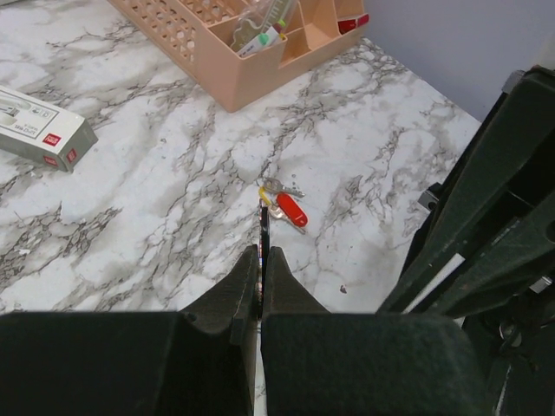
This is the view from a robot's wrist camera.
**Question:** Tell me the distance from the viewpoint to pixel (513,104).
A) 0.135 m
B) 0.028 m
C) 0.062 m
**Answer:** A) 0.135 m

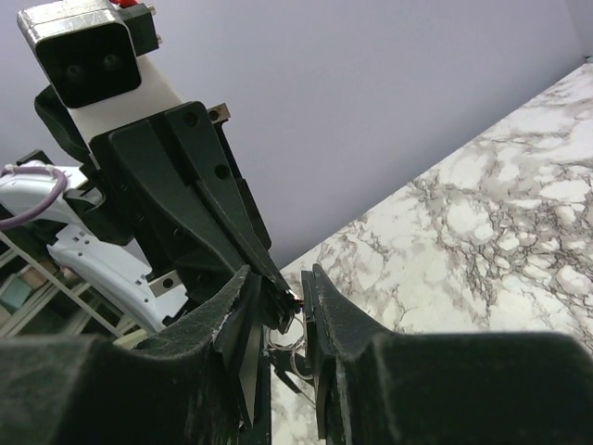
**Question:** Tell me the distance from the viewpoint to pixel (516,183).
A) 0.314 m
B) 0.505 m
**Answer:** B) 0.505 m

